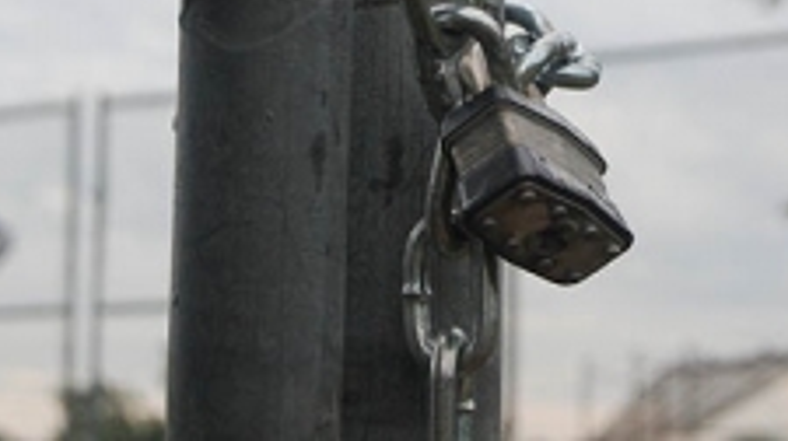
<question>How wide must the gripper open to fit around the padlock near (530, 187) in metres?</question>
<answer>0.036 meters</answer>
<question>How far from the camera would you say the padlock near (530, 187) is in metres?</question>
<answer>0.981 meters</answer>
